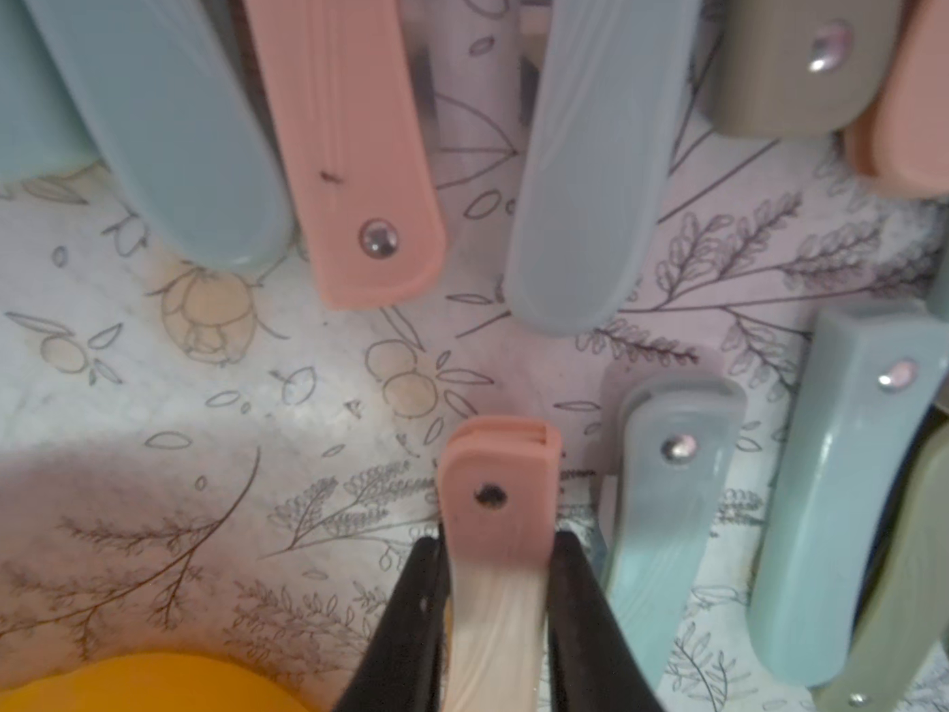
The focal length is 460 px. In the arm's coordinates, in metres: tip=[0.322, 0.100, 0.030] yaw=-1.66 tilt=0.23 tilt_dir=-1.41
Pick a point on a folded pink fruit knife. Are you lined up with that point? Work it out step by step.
Folded pink fruit knife: pixel (498, 497)
Where the gripper would land: (495, 571)
Offset right in the picture ~ 0.000 m
Offset up in the picture ~ 0.020 m
Picture right, in the arm's axes = (cos(yaw), sin(yaw)) = (cos(-1.66), sin(-1.66)) = (-0.089, -0.996)
Picture up, in the arm's axes = (-sin(yaw), cos(yaw)) = (0.996, -0.089)
Move = offset right * picture right + offset up * picture up = 0.000 * (-0.089, -0.996) + 0.020 * (0.996, -0.089) = (0.020, -0.002) m
Goal = tip + move = (0.322, 0.100) + (0.020, -0.002) = (0.342, 0.098) m
Length of the move = sqrt(0.020**2 + (-0.002)**2) = 0.02010 m
Lined up (within 0.02 m)? 0.02010 >= 0.02, so no
